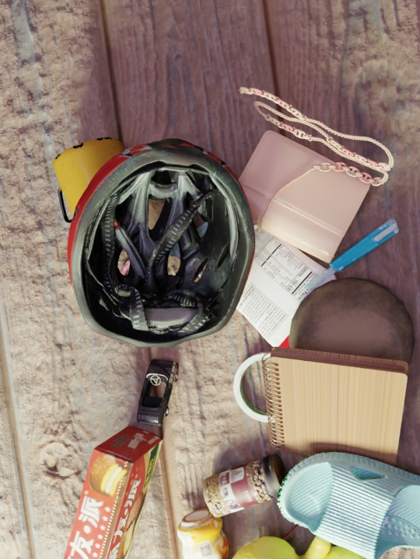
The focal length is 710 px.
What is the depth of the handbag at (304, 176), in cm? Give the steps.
Edges: (238, 91), (394, 160)
Physical size ≈ 20.5 cm
Size in the image = √((394 − 238)² + (160 − 91)²) = 171 px
Depth = focal length × physical size ÷ size in the image = 710 × 20.5 ÷ 171 = 85.1 cm
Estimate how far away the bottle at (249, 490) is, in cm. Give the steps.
Edges: (204, 500), (285, 472)
Physical size ≈ 11.7 cm
Size in the image = √((285 − 204)² + (500 − 472)²) = 86 px
Depth = focal length × physical size ÷ size in the image = 710 × 11.7 ÷ 86 = 96.6 cm
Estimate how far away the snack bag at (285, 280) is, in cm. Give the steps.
Edges: (296, 248), (254, 328)
Physical size ≈ 12.0 cm
Size in the image = √((296 − 254)² + (328 − 248)²) = 90 px
Depth = focal length × physical size ÷ size in the image = 710 × 12.0 ÷ 90 = 94.7 cm
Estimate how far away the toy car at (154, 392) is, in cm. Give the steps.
Edges: (165, 359), (148, 425)
Physical size ≈ 9.3 cm
Size in the image = √((165 − 148)² + (425 − 359)²) = 68 px
Depth = focal length × physical size ÷ size in the image = 710 × 9.3 ÷ 68 = 97.1 cm
